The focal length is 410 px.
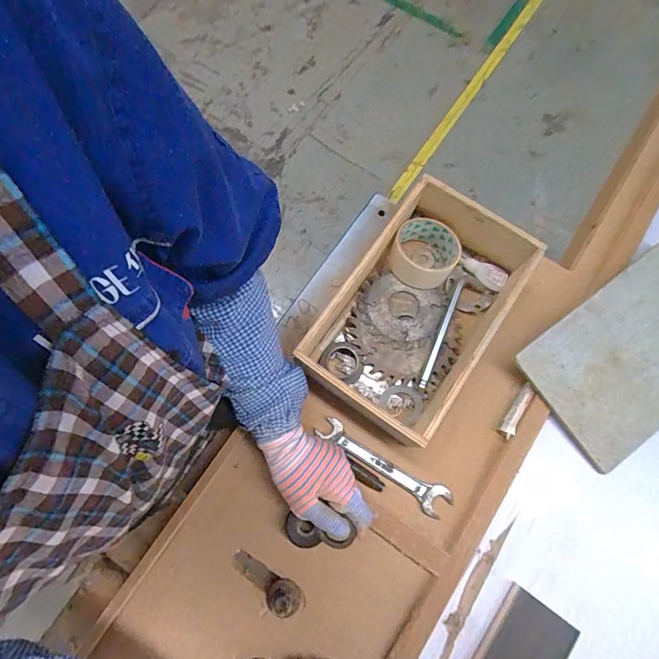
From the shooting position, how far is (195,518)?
47.3 centimetres

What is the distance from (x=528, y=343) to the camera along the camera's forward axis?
0.50 m

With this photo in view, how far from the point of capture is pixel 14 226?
17.4 cm

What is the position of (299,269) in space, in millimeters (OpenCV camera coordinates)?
(-99, -198, 1334)

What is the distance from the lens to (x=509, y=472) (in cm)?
48.3

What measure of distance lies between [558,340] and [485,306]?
9.5 centimetres

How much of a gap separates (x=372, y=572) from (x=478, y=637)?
0.13m

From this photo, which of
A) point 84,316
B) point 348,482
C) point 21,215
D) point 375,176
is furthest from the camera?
point 375,176

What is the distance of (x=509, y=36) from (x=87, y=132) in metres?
2.01

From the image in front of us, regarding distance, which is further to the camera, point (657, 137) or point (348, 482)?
point (657, 137)

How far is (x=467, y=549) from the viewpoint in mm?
458

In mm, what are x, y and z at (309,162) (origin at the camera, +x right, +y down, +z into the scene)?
(-75, -629, 1522)

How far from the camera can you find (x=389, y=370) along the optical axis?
1.644 ft

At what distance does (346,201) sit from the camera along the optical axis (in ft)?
4.77

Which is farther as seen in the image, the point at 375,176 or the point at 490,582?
the point at 375,176

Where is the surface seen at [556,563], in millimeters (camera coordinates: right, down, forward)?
(259, 266, 461)

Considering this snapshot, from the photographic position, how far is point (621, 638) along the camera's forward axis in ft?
1.42

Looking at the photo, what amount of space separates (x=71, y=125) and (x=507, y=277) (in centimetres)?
50.0

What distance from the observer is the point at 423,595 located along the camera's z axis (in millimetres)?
446

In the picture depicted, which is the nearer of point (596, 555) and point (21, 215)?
point (21, 215)

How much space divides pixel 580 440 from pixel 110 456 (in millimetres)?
494

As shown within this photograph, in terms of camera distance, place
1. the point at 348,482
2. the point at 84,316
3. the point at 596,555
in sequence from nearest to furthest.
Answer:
the point at 84,316 < the point at 348,482 < the point at 596,555

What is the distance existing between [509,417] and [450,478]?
10.2 cm
